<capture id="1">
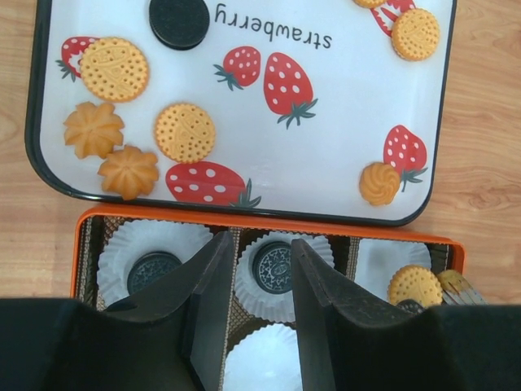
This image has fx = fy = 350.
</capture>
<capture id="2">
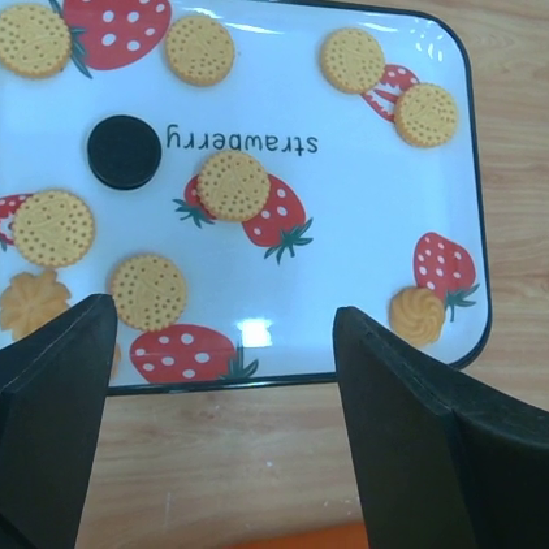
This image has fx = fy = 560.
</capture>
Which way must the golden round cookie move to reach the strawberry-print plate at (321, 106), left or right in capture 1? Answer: right
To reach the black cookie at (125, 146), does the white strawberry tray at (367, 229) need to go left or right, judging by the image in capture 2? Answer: left
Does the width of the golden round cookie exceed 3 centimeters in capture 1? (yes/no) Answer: yes
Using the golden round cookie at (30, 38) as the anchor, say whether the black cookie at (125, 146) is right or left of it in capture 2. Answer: right
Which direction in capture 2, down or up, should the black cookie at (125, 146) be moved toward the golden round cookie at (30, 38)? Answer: up
